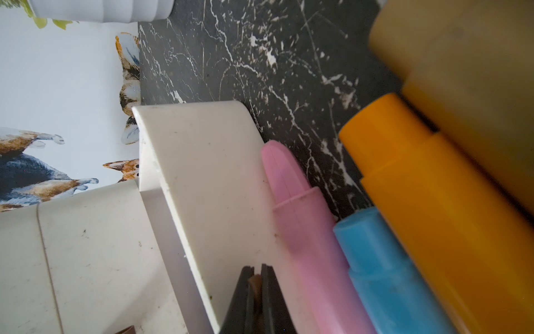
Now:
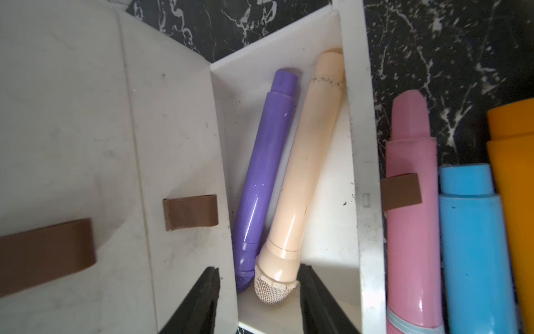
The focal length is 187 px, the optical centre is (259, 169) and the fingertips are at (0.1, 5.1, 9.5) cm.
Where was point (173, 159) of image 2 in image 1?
[104, 301]
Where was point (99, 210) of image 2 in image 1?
out of view
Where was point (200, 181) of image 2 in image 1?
[139, 306]
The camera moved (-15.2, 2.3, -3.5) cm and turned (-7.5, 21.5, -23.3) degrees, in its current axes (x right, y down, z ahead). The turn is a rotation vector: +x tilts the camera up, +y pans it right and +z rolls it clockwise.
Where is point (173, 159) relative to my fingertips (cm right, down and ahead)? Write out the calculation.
Match in image 1: (104, 301)
Lens distortion: small
Corrected for the turn = (104, 301) rotated by (7.5, -21.5, 23.3) degrees = (-126, 211)
Parallax in x = -126 - 173 = -299 px
Pixels from centre = -126 - 259 = -385 px
Depth = (focal length * move right - pixels from centre * move ahead) / parallax = (187 * (-15.2) - (-385) * (-3.5)) / (-299) = (-2842.4 - 1347.5) / (-299) = -4189.9 / (-299) = 14.0 cm
Right of the camera = (x - centre x) * depth / focal length = (173 - 259) * 14.0 / 187 = -6.4 cm
Down from the camera = (y - centre y) * depth / focal length = (159 - 169) * 14.0 / 187 = -0.7 cm
Offset = (right, down, depth) - fingertips = (-6.4, -0.7, 14.0) - (0.1, 5.1, 9.5) = (-6.5, -5.8, 4.5) cm
Is that point where the fingertips would close? no
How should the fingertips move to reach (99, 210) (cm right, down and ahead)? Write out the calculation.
Match in image 1: out of view, so can't triangulate
Depth: about 10.0 cm
Right of the camera = (x - centre x) * depth / focal length = (99 - 259) * 10.0 / 187 = -8.6 cm
Down from the camera = (y - centre y) * depth / focal length = (210 - 169) * 10.0 / 187 = 2.2 cm
Offset = (right, down, depth) - fingertips = (-8.6, 2.2, 10.0) - (0.1, 5.1, 9.5) = (-8.7, -2.9, 0.5) cm
Is that point where the fingertips would close? no
